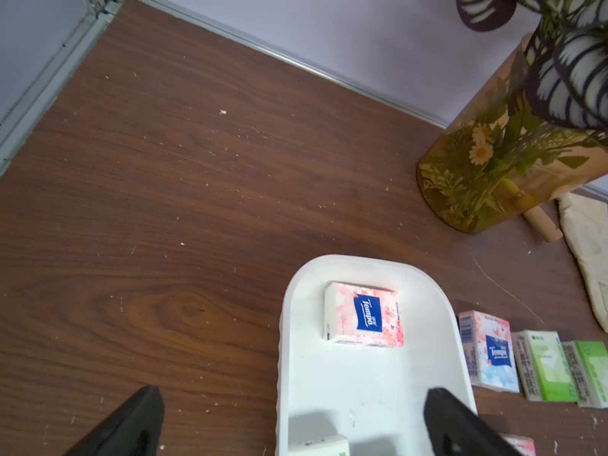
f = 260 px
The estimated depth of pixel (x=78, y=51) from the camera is 33.5 centimeters.
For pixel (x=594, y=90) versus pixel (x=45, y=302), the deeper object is pixel (x=45, y=302).
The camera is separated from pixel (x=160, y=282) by 22.9 centimeters.
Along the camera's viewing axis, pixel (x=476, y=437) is 6.5 centimeters out.
